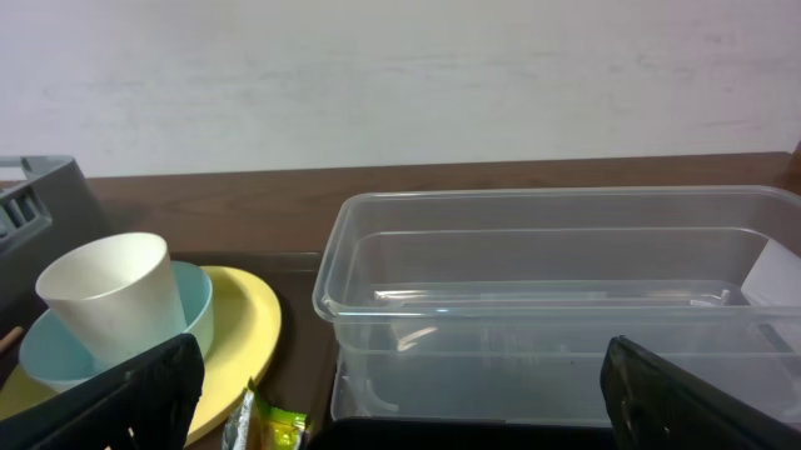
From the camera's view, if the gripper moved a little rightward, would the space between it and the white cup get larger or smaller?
Larger.
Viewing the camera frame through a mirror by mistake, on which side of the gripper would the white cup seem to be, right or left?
Right.
